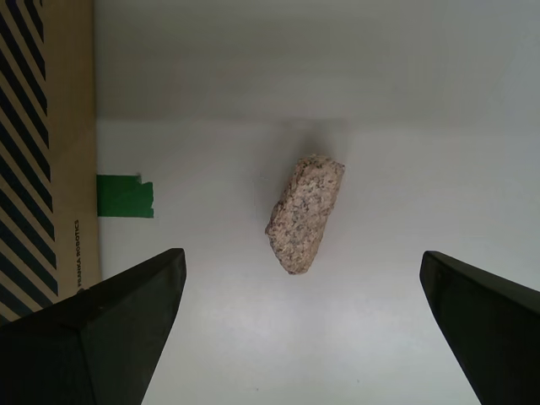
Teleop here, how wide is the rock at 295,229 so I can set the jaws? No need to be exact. 1 in.
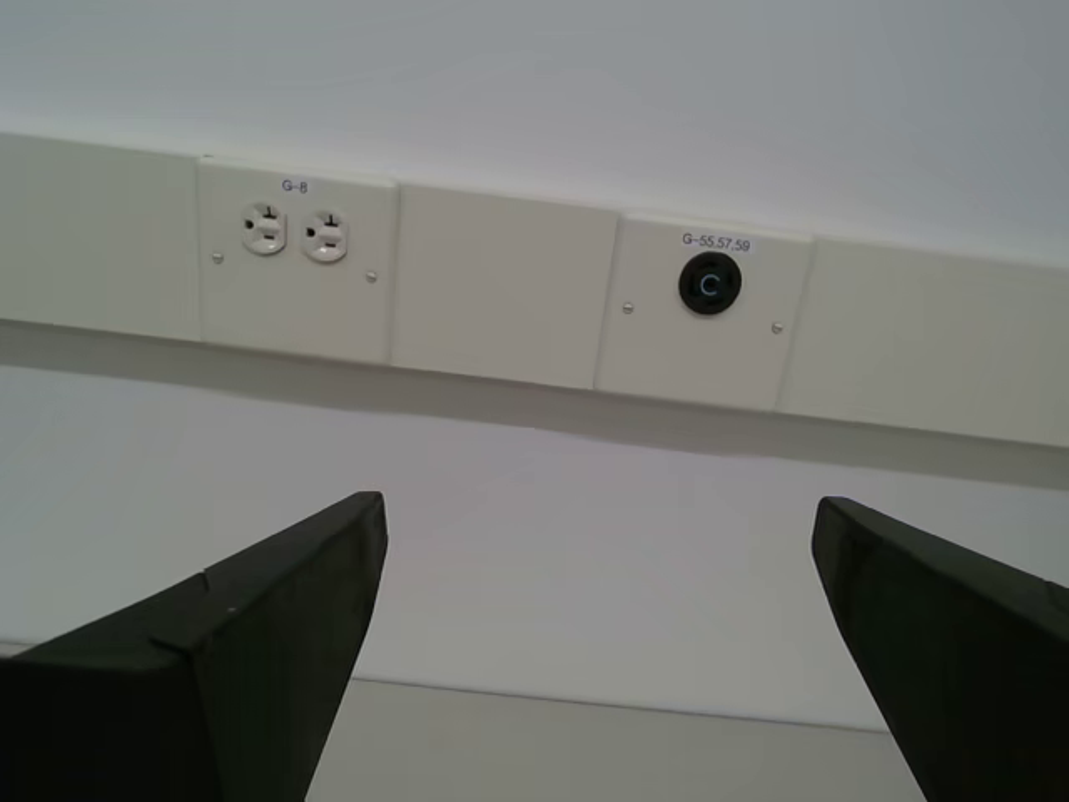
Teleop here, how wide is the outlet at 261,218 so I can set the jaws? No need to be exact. 1 in.
